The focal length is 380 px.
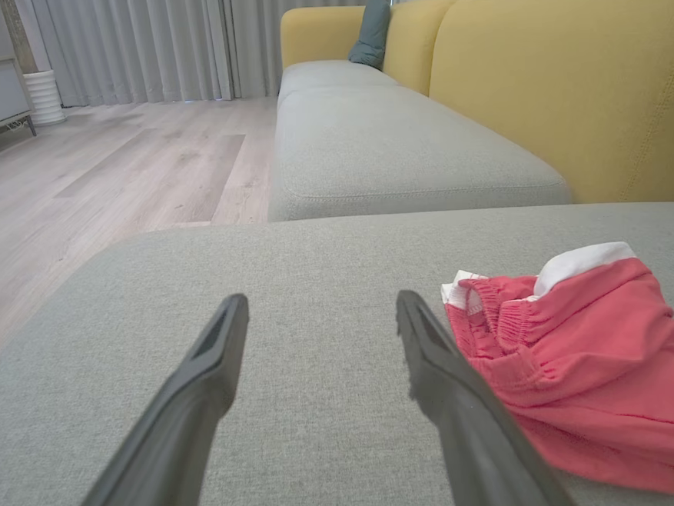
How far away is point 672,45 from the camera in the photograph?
565 millimetres

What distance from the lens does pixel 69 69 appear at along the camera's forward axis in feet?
10.70

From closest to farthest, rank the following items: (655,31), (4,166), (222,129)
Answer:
(655,31) < (4,166) < (222,129)

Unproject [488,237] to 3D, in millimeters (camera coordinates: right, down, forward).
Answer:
(168, -17, 424)

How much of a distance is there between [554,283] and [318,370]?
0.550 ft

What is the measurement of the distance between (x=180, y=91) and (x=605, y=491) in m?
3.96

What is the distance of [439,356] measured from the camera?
3.19 inches

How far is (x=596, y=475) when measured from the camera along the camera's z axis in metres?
0.19

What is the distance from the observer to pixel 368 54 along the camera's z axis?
2.27m

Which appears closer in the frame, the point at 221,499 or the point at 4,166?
the point at 221,499

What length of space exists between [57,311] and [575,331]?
1.424 ft

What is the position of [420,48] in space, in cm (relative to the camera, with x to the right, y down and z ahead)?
(35.2, -87.3, 164.1)

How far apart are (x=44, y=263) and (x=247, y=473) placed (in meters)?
1.22

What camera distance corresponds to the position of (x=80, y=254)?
3.705 ft

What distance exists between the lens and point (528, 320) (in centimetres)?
24.4

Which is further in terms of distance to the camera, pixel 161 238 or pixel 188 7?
pixel 188 7

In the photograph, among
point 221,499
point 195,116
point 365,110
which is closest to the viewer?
point 221,499

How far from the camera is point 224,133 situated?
7.871 ft

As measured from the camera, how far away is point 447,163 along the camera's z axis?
0.72 meters

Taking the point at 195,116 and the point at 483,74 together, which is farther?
the point at 195,116

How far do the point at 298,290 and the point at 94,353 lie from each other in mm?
175

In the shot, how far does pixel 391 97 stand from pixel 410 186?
0.76 metres

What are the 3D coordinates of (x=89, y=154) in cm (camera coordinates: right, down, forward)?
(-140.6, -56.4, 207.3)
